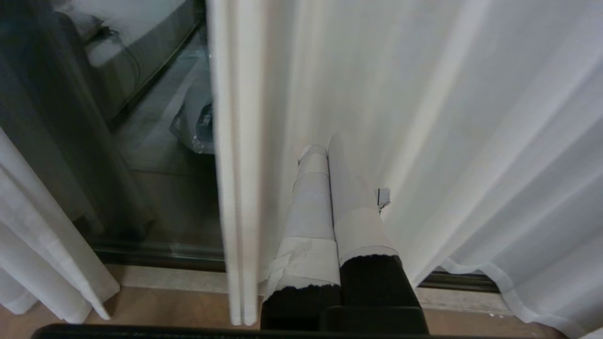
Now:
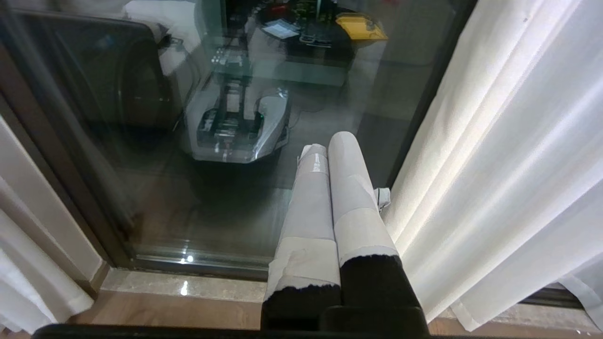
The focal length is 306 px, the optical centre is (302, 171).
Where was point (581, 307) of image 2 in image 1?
[497, 291]
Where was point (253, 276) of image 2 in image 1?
[182, 257]
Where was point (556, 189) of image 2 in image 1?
[389, 162]
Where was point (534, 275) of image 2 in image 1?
[418, 253]
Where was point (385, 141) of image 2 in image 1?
hidden
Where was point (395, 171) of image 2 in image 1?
hidden
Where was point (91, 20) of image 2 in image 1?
out of view
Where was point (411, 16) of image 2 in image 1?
out of view
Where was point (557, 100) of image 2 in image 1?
[361, 74]
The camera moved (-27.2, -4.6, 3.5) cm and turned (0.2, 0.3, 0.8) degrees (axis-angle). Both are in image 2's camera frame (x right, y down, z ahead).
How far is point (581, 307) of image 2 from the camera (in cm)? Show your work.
In image 1: (497, 291)
Lens distortion: small
With the camera's turn undone = (497, 291) rotated by (-0.2, -0.3, -0.8) degrees = (497, 289)
Parallax in x = 497 - 581 = -84 px
Pixels from centre = 497 - 302 = 195 px
Depth = (focal length * move right - pixels from centre * move ahead) / parallax = (306 * (-27.2) - 195 * 3.5) / (-84) = (-8323.2 - 682.5) / (-84) = -9005.7 / (-84) = 107.2 cm
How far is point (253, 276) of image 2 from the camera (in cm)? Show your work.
In image 1: (182, 257)
Lens distortion: small
With the camera's turn undone = (182, 257) rotated by (-0.2, -0.3, -0.8) degrees = (181, 260)
Parallax in x = 181 - 253 = -72 px
Pixels from centre = 181 - 302 = -121 px
Depth = (focal length * move right - pixels from centre * move ahead) / parallax = (306 * (-27.2) - (-121) * 3.5) / (-72) = (-8323.2 - (-423.5)) / (-72) = -7899.7 / (-72) = 109.7 cm
